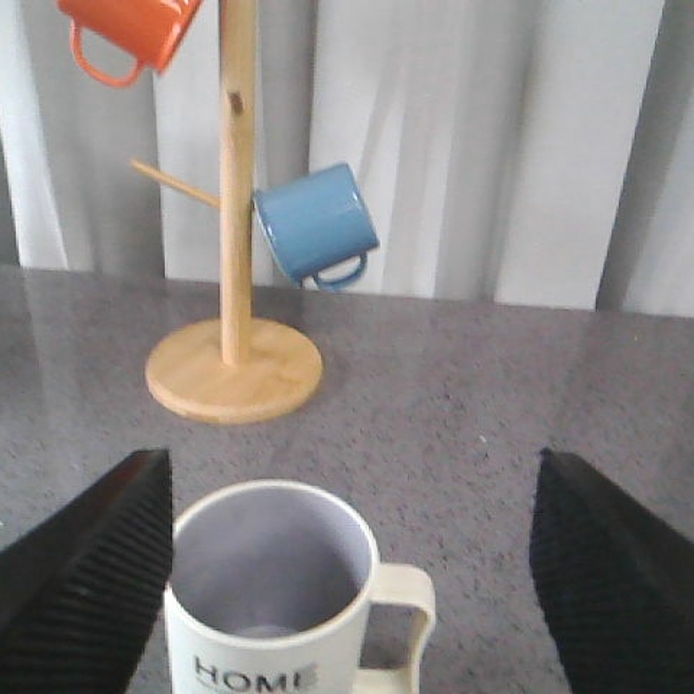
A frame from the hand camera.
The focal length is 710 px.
**Viewing this image upside down (turned, not mirrored), which side of the orange mug is the cup on, right or left?**
left

**Should I advise someone starting from the orange mug to search to the left in the image for the cup?**
no

**Is there more horizontal room between the wooden mug tree and the left edge of the photo than between it and the right edge?**
no

**Suppose the image is rotated 180 degrees. Which of the cup or the orange mug would end up nearer the bottom edge?**
the orange mug

